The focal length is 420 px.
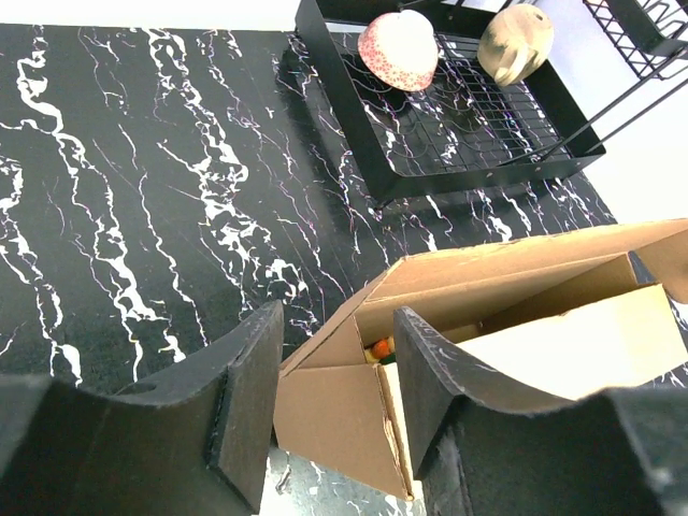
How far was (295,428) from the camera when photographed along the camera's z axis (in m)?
0.292

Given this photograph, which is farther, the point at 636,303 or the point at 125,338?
the point at 125,338

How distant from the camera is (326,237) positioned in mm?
442

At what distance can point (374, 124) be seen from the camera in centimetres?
54.7

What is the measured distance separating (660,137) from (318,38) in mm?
548

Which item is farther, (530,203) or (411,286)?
(530,203)

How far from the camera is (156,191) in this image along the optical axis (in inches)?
15.29

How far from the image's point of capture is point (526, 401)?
7.0 centimetres

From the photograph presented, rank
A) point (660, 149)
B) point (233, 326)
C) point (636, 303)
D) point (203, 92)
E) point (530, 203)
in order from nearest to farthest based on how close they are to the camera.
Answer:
point (636, 303) → point (233, 326) → point (203, 92) → point (530, 203) → point (660, 149)

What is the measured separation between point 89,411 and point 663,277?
0.378 meters

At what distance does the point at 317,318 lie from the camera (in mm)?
399

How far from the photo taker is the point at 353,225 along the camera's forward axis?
463 millimetres

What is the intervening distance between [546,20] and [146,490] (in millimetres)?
755

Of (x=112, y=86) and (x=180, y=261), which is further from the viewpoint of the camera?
(x=112, y=86)

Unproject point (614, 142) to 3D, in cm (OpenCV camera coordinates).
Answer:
(45.3, -20.1, 69.9)

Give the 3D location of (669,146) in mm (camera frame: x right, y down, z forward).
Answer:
(499, -178, 639)

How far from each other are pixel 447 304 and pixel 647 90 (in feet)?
2.017

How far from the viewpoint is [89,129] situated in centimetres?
38.8

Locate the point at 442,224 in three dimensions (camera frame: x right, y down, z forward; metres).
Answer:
(0.119, -0.047, 0.518)

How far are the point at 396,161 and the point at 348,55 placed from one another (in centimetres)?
17.9

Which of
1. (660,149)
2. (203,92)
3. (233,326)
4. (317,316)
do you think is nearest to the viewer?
(233,326)

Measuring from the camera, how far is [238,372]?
86 millimetres

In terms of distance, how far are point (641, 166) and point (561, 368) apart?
607mm
